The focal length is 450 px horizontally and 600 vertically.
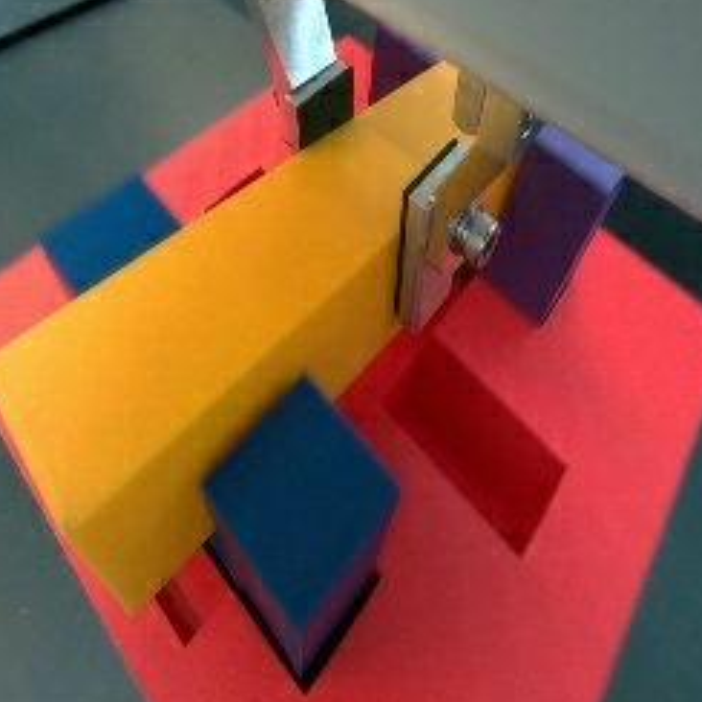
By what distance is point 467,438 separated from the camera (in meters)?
0.196

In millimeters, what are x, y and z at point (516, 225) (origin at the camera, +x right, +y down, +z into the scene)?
(64, -36, 174)

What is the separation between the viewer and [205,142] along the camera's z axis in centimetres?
21.8

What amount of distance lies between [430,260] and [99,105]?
296 millimetres

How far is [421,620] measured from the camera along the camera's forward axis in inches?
5.30

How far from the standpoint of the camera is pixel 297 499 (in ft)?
0.295

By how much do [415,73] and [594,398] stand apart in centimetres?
12.2

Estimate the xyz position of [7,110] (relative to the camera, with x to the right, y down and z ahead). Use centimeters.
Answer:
(-23.2, -12.2, 29.6)

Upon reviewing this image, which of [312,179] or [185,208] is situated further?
[185,208]

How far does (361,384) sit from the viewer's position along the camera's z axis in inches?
7.15

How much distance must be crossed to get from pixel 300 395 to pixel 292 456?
0.011m

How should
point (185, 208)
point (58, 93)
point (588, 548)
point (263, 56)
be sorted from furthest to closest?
point (263, 56), point (58, 93), point (185, 208), point (588, 548)

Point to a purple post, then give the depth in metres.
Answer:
(559, 225), 0.161 metres

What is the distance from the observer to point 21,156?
28.0cm

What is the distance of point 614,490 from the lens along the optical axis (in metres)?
0.158

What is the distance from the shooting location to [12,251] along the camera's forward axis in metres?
0.247

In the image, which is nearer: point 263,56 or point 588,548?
point 588,548

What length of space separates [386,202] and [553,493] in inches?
3.86
